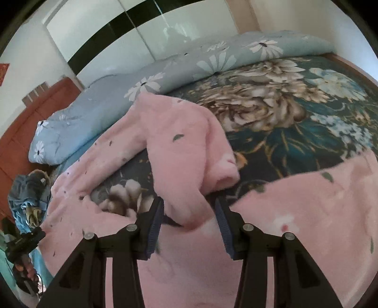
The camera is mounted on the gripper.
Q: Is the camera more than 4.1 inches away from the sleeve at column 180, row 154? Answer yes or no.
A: Yes
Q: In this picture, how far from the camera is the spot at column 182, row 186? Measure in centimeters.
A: 14.2 centimeters or so.
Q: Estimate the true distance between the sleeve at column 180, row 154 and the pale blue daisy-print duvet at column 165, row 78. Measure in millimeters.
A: Estimated: 375 millimeters.
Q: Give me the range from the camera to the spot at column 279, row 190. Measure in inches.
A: It's 4.9 inches away.
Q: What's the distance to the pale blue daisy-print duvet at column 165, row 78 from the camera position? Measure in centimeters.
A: Its depth is about 42.0 centimeters.
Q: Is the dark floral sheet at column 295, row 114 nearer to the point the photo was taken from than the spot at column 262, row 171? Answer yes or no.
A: No
